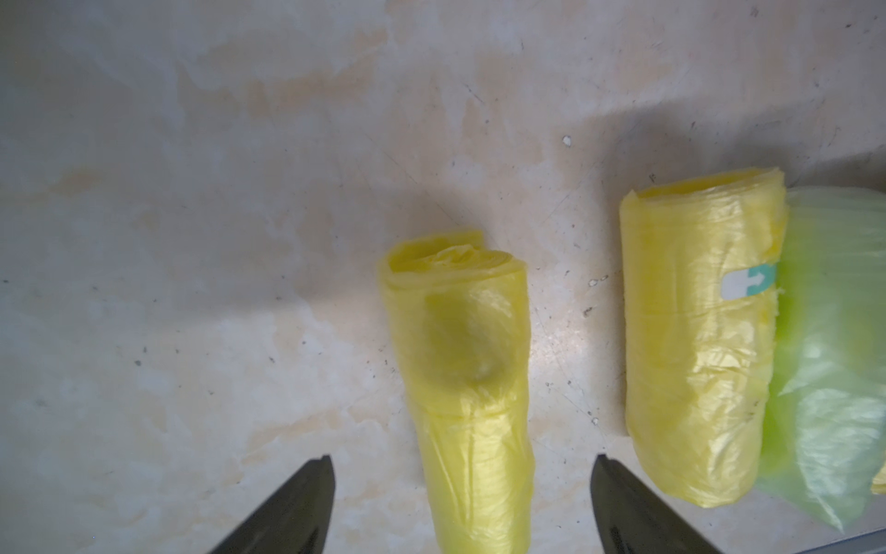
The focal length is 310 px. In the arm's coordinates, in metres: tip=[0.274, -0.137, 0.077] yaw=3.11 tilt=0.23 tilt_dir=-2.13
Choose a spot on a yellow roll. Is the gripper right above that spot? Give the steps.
Yellow roll: at (703, 229)
Where the gripper would land: (447, 424)
Gap right in the picture: about 0.088 m
Gap up in the picture: about 0.066 m
Picture right, in the arm's axes = (cos(yaw), sin(yaw)) = (cos(3.11), sin(3.11)) = (-1.000, 0.032)
Picture up, in the arm's axes = (-sin(yaw), cos(yaw)) = (-0.032, -1.000)
Move = gap right * picture right + gap up * picture up = 0.088 * (-1.000, 0.032) + 0.066 * (-0.032, -1.000) = (-0.090, -0.063) m
Target = tip + move = (0.274, -0.137) + (-0.090, -0.063) = (0.184, -0.200) m
Length of the move = sqrt((-0.090)^2 + (-0.063)^2) = 0.110 m
Lined up (within 0.02 m)? 0.110 >= 0.02, so no
